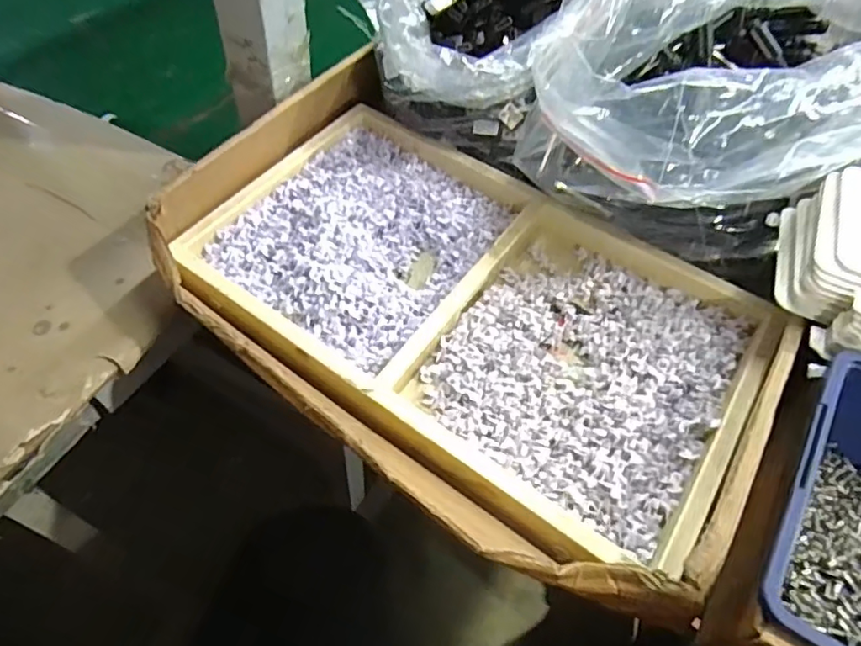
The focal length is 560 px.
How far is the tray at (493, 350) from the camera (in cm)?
34.4
